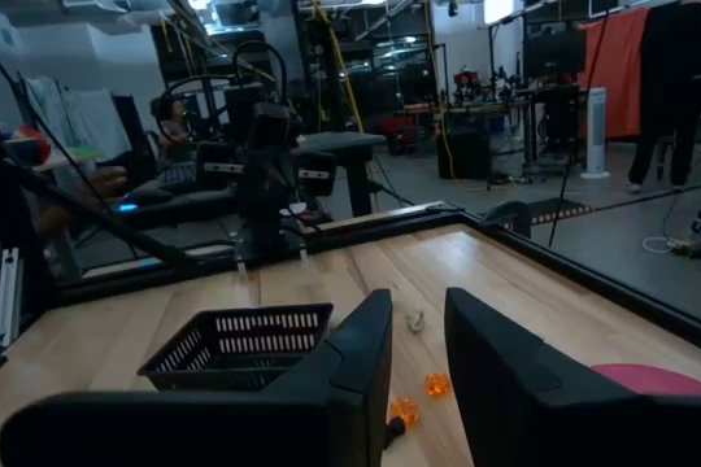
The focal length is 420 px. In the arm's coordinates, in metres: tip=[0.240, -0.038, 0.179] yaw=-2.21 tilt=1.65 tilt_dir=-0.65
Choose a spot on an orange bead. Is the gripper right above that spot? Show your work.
Orange bead: pixel (403, 407)
Going straight down, the gripper lands: below the image
Offset right in the image ≈ -0.011 m
Offset up in the image ≈ 0.195 m
Image right, in the arm's axes = (cos(yaw), sin(yaw)) = (cos(-2.21), sin(-2.21)) = (-0.597, -0.803)
Image up, in the arm's axes = (-sin(yaw), cos(yaw)) = (0.803, -0.597)
Move = offset right × image right + offset up × image up = -0.011 × (-0.597, -0.803) + 0.195 × (0.803, -0.597) = (0.163, -0.108) m
New position = tip + move = (0.240, -0.038) + (0.163, -0.108) = (0.403, -0.146) m
Length of the move = √(0.163² + (-0.108)²) = 0.196 m
Lined up (within 0.02 m)? 0.196 ≥ 0.02, so no
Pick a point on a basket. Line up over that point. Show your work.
Basket: pixel (235, 348)
Going straight down, the gripper lands: below the image
Offset right in the image ≈ -0.186 m
Offset up in the image ≈ 0.306 m
Image right, in the arm's axes = (cos(yaw), sin(yaw)) = (cos(-2.21), sin(-2.21)) = (-0.597, -0.803)
Image up, in the arm's axes = (-sin(yaw), cos(yaw)) = (0.803, -0.597)
Move = offset right × image right + offset up × image up = -0.186 × (-0.597, -0.803) + 0.306 × (0.803, -0.597) = (0.357, -0.033) m
New position = tip + move = (0.240, -0.038) + (0.357, -0.033) = (0.597, -0.071) m
Length of the move = √(0.357² + (-0.033)²) = 0.359 m
Already lined up (within 0.02 m)? 0.359 ≥ 0.02, so no
